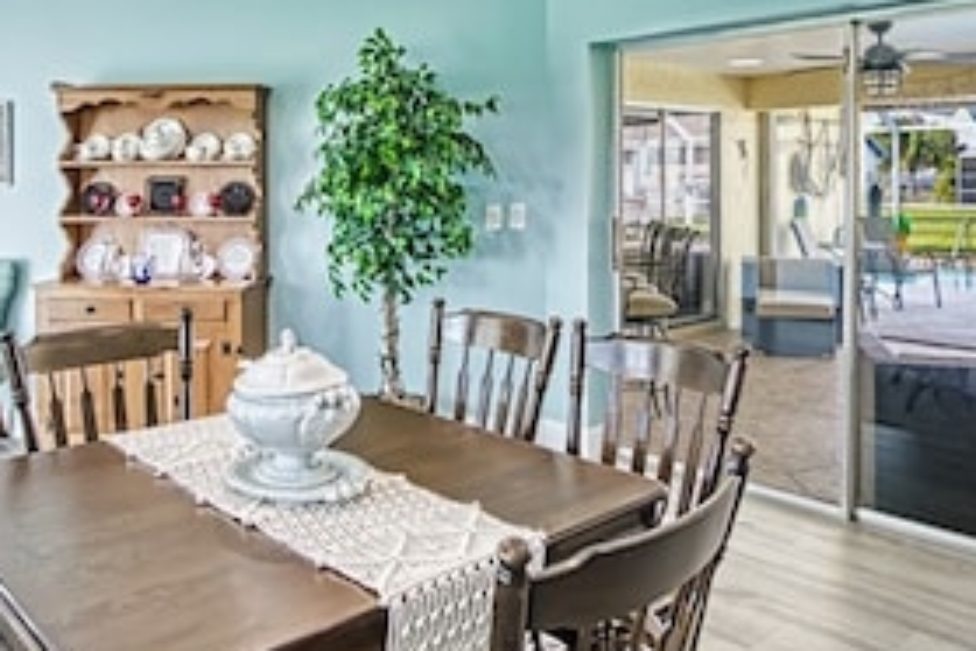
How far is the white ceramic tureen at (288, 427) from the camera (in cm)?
198.8
